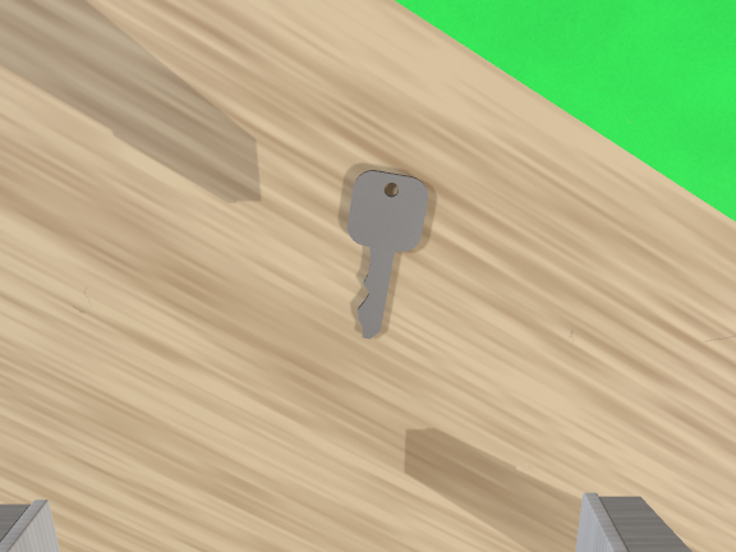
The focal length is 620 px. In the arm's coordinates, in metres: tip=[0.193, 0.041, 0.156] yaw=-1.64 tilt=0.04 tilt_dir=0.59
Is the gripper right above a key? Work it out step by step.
Key: pixel (383, 233)
Where the gripper would land: (348, 343)
Gap right in the image ≈ 0.011 m
Gap up in the image ≈ 0.035 m
Image right, in the arm's axes = (cos(yaw), sin(yaw)) = (cos(-1.64), sin(-1.64)) = (-0.069, -0.998)
Image up, in the arm's axes = (-sin(yaw), cos(yaw)) = (0.998, -0.069)
Move = gap right × image right + gap up × image up = 0.011 × (-0.069, -0.998) + 0.035 × (0.998, -0.069) = (0.034, -0.013) m
Goal = tip + move = (0.193, 0.041) + (0.034, -0.013) = (0.227, 0.028) m
Length of the move = √(0.034² + (-0.013)²) = 0.036 m
Lined up (within 0.02 m)? 0.036 ≥ 0.02, so no
